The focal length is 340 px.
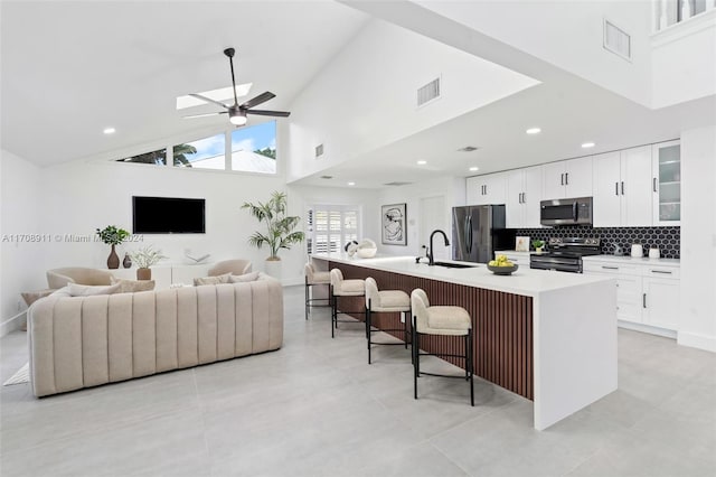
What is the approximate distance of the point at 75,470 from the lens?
73.4 inches

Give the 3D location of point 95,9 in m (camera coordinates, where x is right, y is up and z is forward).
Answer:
(-1.70, 1.48, 2.22)

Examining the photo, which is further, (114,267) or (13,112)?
(114,267)

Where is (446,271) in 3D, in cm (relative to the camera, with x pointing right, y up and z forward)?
(84, -31, 325)

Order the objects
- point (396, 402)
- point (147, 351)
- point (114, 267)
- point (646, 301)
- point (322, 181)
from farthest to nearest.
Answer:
point (322, 181) → point (114, 267) → point (646, 301) → point (147, 351) → point (396, 402)

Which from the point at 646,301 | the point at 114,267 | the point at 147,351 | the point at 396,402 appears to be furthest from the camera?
the point at 114,267

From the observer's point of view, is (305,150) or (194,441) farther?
(305,150)

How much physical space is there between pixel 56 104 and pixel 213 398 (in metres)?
3.18

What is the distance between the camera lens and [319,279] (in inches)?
191

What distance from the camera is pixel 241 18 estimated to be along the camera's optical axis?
316 centimetres

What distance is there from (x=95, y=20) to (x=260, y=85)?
329 centimetres

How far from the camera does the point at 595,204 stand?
4840mm

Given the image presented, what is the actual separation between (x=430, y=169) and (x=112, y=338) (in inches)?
195

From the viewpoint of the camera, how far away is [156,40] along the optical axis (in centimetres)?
279

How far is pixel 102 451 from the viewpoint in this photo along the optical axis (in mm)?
2027

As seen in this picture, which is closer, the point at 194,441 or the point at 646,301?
the point at 194,441

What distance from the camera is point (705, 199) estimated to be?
3607 mm

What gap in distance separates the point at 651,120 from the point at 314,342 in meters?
4.15

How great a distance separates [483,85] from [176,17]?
8.26 feet

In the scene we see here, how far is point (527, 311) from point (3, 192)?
6168 mm

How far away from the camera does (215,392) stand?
9.09 feet

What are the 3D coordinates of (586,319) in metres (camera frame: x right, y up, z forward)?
(1.66, -0.59, 2.49)

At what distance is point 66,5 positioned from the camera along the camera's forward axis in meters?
2.10
